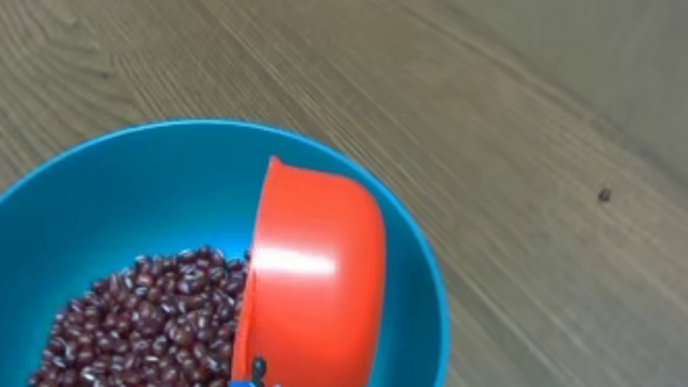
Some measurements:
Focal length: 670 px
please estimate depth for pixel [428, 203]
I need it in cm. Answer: 39.0
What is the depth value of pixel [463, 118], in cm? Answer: 44.3
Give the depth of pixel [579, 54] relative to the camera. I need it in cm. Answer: 44.9
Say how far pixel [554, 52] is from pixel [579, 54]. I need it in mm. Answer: 20
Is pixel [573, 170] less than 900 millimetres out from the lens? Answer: yes
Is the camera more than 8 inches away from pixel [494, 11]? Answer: yes
